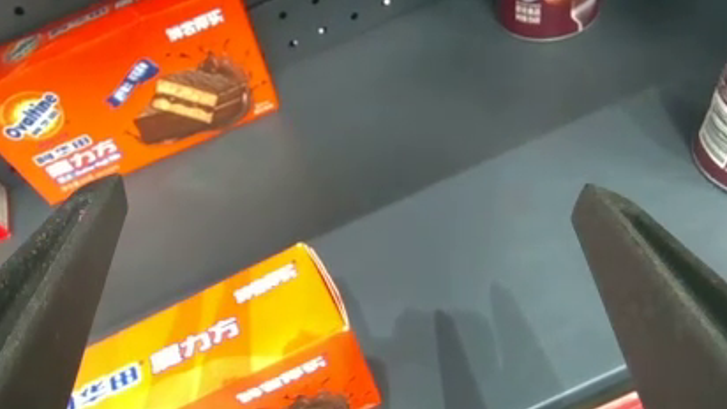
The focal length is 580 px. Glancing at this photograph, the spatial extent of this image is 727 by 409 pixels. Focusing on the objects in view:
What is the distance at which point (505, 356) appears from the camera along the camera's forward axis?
0.947 ft

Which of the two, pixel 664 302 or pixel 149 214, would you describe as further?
pixel 149 214

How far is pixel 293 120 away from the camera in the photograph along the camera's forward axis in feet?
1.344

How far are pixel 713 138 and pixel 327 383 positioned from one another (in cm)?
22.3

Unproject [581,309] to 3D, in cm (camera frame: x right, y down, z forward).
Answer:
(10.8, 5.2, 29.9)

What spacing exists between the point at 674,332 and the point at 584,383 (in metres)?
0.200

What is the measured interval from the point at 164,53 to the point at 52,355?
302 millimetres

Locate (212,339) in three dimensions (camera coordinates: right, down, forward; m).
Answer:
(-0.052, 0.047, 0.197)

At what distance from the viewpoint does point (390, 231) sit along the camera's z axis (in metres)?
0.342

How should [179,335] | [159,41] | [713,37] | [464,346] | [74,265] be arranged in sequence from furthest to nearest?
1. [713,37]
2. [159,41]
3. [464,346]
4. [179,335]
5. [74,265]

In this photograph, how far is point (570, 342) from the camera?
0.289 m

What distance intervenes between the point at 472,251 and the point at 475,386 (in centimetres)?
7.7

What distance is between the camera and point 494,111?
0.387m

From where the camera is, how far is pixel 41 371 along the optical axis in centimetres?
8.1

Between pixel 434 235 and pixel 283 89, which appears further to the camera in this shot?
pixel 283 89

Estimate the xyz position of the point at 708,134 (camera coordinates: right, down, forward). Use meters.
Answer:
(0.170, -0.034, 0.307)

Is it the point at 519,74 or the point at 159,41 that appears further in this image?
the point at 519,74

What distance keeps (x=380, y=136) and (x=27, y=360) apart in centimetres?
32.4

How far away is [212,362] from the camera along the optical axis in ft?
0.632

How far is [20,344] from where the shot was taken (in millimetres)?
76

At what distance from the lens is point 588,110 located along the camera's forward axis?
37.7 centimetres

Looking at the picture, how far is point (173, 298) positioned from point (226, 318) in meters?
0.148

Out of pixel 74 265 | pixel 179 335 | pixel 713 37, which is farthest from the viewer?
pixel 713 37
